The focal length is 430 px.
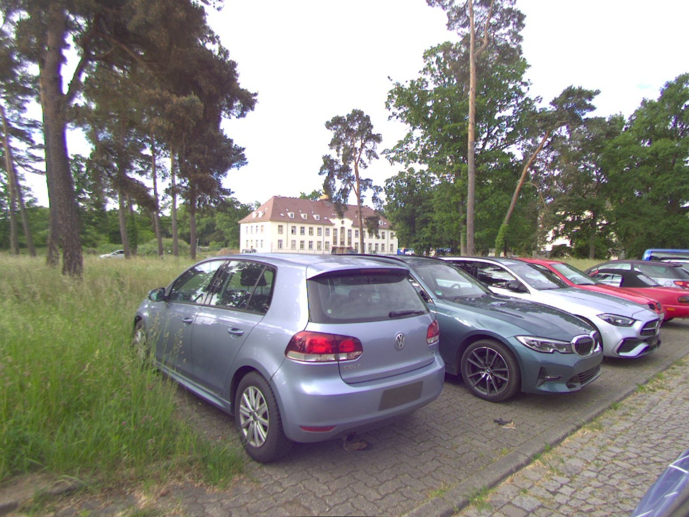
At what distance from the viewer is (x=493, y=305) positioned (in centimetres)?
479

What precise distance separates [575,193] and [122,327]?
61739mm

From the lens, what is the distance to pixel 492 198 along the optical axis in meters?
48.8

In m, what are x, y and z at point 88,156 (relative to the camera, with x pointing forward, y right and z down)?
(10.32, -6.23, -2.40)

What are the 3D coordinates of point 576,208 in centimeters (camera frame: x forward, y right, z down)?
(5817, 3134, -649)

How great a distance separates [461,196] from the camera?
50.8 metres

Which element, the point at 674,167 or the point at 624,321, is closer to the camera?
the point at 624,321

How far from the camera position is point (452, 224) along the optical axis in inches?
2067

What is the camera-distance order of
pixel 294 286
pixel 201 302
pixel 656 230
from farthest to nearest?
1. pixel 656 230
2. pixel 201 302
3. pixel 294 286

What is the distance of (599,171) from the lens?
183 feet

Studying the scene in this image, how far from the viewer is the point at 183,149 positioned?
828 centimetres

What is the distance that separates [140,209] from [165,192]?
2491 millimetres

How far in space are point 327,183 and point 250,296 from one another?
57.0m

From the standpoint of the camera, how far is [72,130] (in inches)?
234

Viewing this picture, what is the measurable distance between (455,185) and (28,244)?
45.4m

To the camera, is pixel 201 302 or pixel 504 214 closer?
pixel 201 302

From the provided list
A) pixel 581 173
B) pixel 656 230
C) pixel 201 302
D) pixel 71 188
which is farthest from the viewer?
pixel 656 230

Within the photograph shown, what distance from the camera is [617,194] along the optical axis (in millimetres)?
61212

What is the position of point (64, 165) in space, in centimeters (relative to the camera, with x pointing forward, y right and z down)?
(1059, -701, -225)

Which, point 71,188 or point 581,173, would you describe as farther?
point 581,173

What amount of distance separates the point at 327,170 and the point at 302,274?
192ft

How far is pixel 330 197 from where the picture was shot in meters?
60.4

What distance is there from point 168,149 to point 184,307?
22.6 ft
